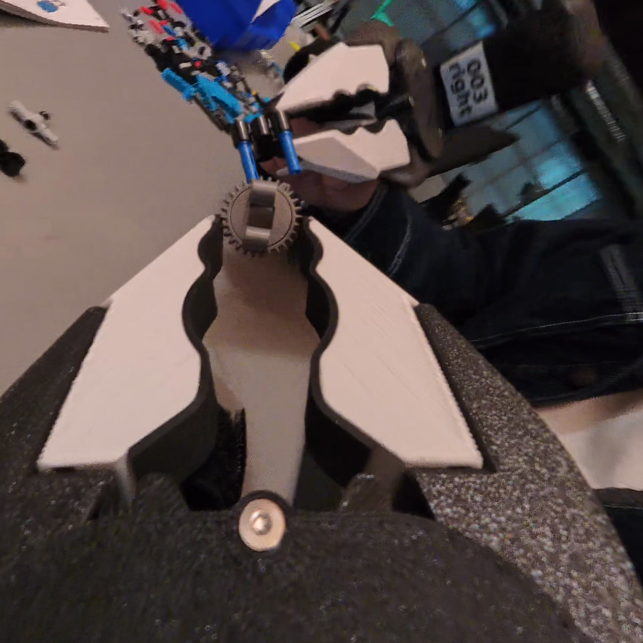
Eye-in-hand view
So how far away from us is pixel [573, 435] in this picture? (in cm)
31.7cm or so.

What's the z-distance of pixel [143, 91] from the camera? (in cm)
Somewhere near 27.9cm.

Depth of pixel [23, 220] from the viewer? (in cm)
I'd say 15.2cm.

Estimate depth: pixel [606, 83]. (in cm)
429.7cm or so.

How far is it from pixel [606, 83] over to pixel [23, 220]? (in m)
roughly 5.665m

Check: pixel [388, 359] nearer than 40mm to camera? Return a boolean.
false

